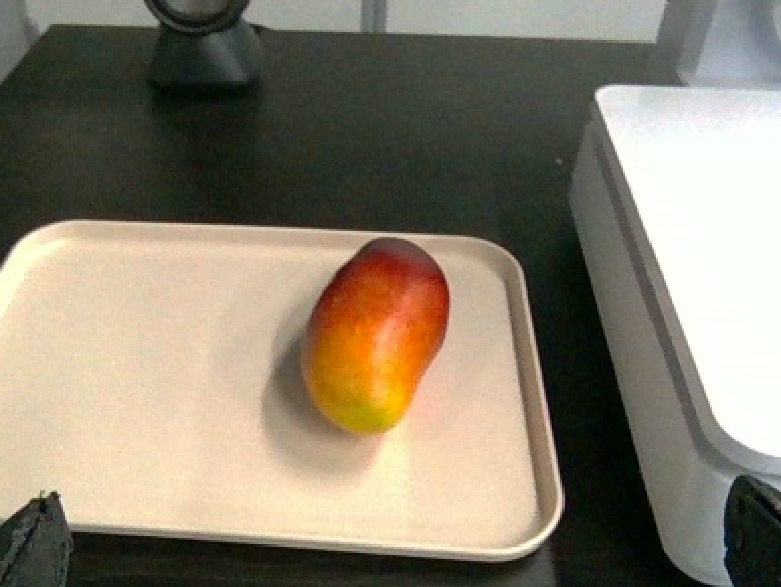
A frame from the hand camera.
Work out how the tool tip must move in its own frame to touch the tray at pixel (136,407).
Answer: left by 9.8 centimetres, down by 17.6 centimetres, forward by 25.6 centimetres
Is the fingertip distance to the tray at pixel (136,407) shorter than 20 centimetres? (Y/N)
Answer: N
